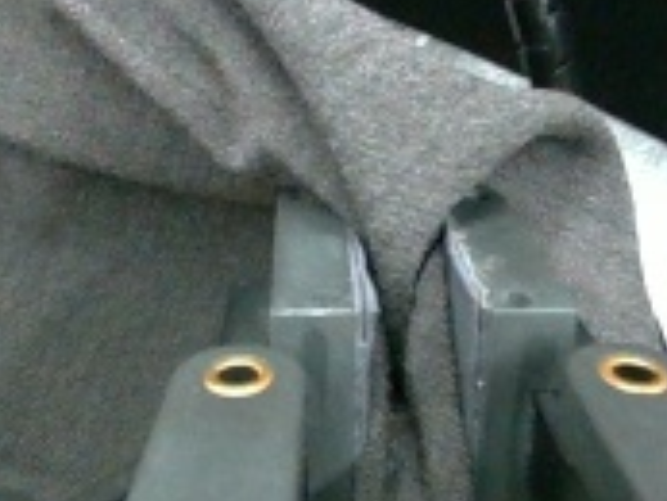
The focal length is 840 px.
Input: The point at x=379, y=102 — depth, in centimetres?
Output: 9.1 cm.
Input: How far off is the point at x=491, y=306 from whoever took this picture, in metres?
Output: 0.075 m.
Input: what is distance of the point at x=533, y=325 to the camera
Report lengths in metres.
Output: 0.075 m.
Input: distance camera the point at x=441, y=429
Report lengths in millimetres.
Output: 87 mm.
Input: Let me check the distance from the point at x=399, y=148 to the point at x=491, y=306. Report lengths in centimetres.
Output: 2.3 cm.
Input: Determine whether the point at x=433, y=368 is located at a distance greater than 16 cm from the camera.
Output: No.
